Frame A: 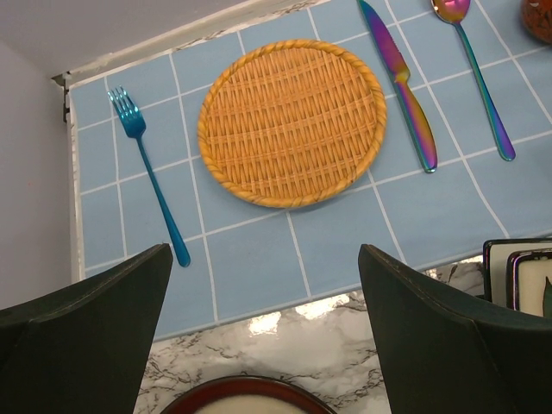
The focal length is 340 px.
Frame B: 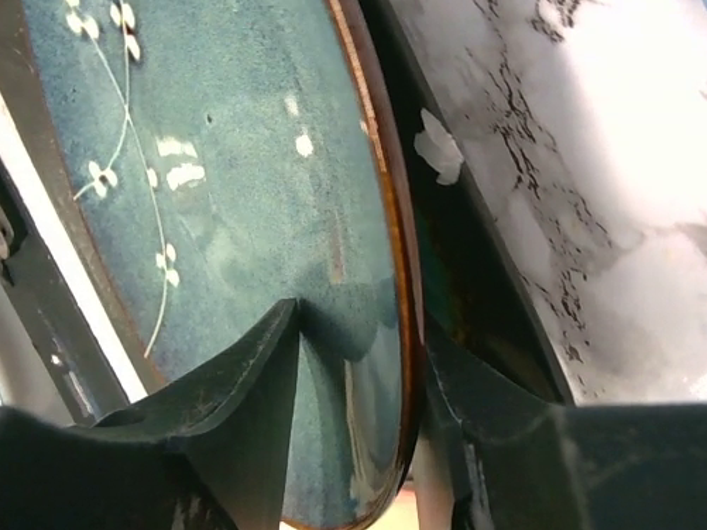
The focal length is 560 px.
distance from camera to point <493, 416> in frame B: 7 centimeters
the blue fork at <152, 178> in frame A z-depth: 35 centimeters
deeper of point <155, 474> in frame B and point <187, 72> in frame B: point <187, 72> in frame B
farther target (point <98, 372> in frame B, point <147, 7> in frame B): point <98, 372> in frame B
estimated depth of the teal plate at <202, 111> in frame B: 17 centimeters
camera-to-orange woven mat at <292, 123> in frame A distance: 33 centimeters
